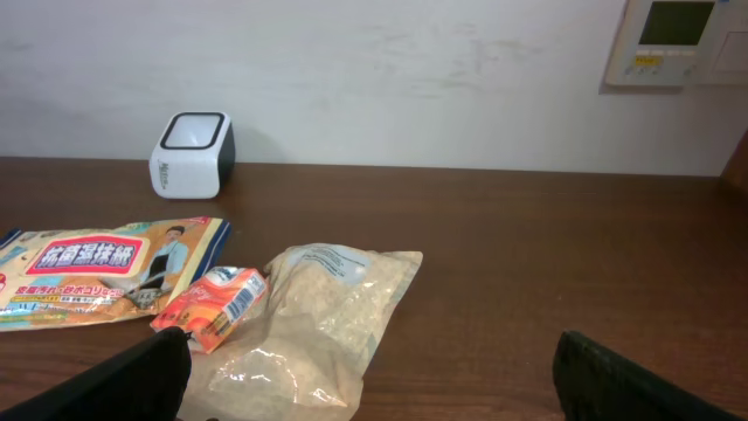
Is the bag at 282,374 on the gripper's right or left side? left
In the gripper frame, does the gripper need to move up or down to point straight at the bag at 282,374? down
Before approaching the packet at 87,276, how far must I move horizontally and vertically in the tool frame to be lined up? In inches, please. left by 9.8 inches, down by 4.6 inches
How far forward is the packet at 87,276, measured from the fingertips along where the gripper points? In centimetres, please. 19.9 centimetres
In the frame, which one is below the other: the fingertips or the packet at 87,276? the fingertips
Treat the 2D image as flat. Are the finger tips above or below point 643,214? below
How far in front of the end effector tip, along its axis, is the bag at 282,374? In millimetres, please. 104 millimetres
